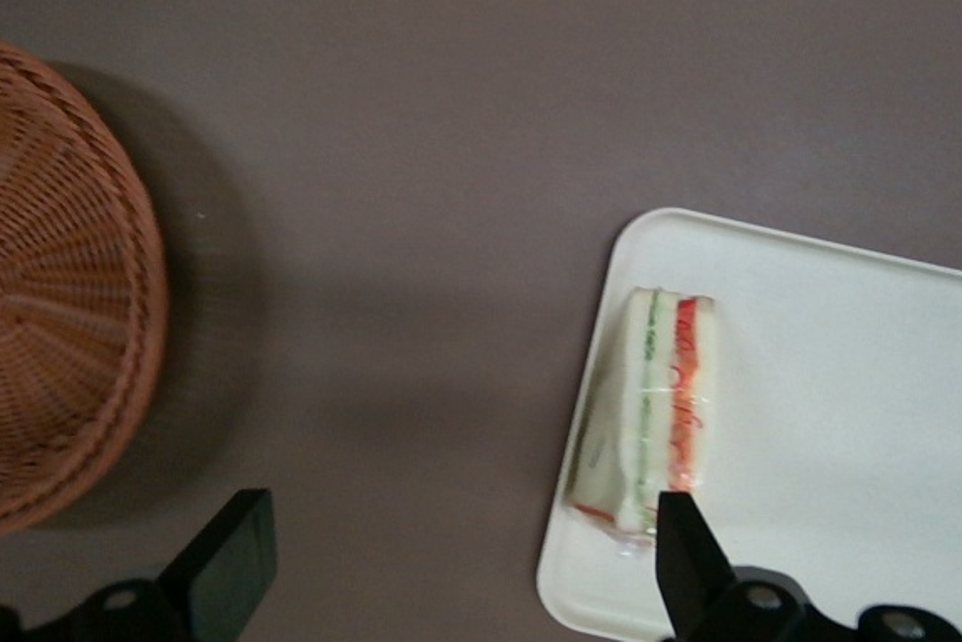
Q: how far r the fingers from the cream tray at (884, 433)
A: about 325 mm
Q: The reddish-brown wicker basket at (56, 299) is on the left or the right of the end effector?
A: left
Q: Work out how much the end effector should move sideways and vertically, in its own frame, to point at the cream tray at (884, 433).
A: right 233 mm, then down 70 mm
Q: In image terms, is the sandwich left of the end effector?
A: no
